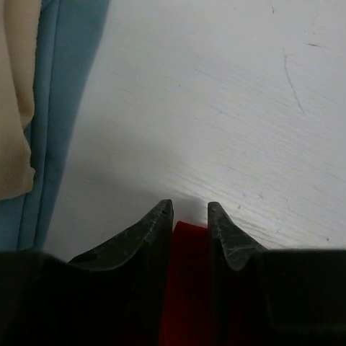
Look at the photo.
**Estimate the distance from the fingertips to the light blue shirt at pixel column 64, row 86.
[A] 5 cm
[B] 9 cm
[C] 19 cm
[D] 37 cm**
B

